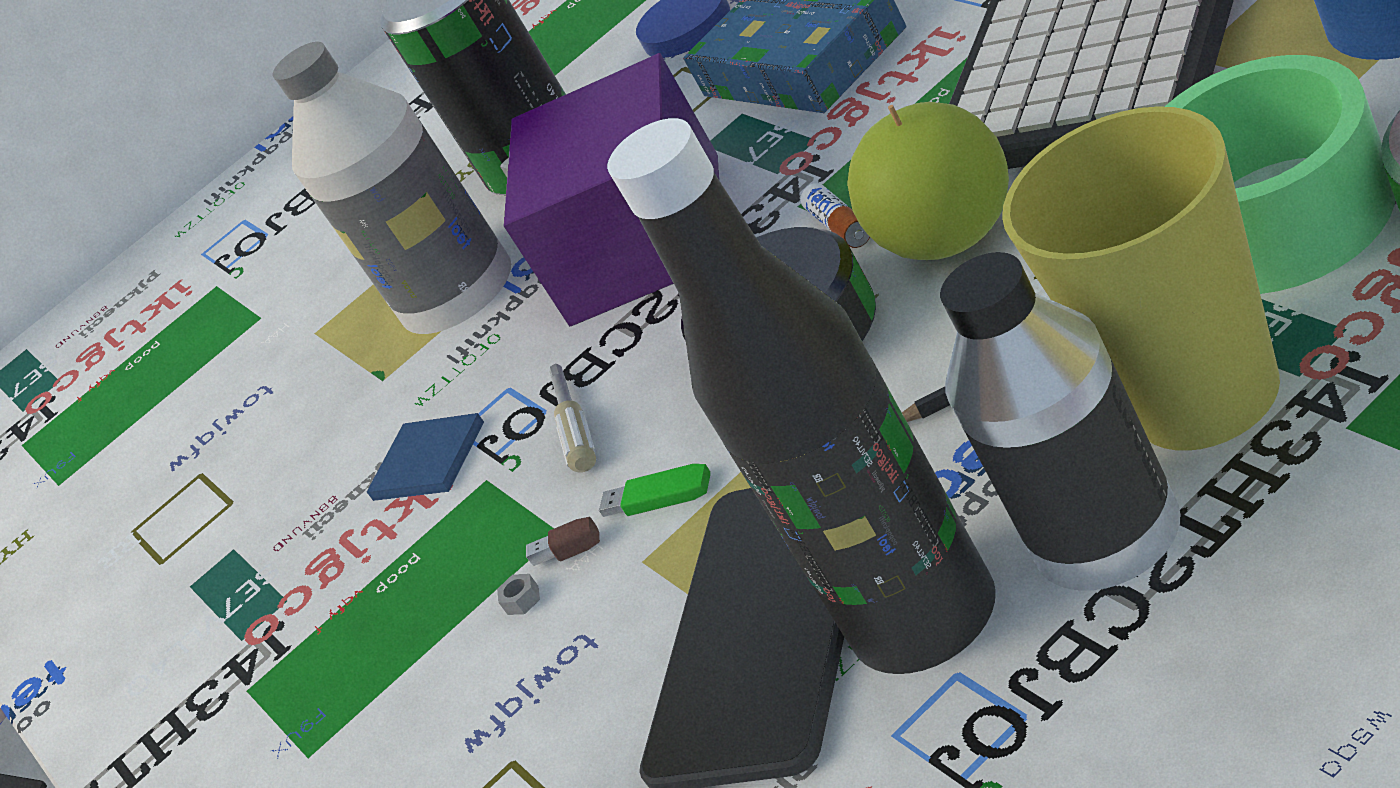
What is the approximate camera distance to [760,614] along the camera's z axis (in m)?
0.86

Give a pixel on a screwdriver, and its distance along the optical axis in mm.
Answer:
(571, 426), 1003 mm

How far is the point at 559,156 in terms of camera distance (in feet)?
3.54

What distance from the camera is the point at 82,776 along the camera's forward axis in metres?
1.00

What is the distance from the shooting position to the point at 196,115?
1402 mm

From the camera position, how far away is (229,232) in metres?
1.35

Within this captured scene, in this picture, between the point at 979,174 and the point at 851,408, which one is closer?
the point at 851,408

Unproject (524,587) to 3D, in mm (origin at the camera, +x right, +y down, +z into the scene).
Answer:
(-76, 83, 940)

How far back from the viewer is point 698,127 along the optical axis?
3.708ft

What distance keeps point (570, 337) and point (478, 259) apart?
8.4 centimetres

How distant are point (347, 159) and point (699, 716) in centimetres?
38.9

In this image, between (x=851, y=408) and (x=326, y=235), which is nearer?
(x=851, y=408)

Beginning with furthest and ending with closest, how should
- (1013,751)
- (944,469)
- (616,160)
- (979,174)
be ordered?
1. (979,174)
2. (944,469)
3. (1013,751)
4. (616,160)

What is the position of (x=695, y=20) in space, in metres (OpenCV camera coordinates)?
(-0.003, -0.214, 1.251)

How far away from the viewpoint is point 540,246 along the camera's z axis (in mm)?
1062

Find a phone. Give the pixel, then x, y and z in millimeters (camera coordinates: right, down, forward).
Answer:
(744,661), at (17, 104, 843)

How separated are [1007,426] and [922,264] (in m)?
0.26

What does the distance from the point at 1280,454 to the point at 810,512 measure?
0.600 feet

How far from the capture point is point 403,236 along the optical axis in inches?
43.73
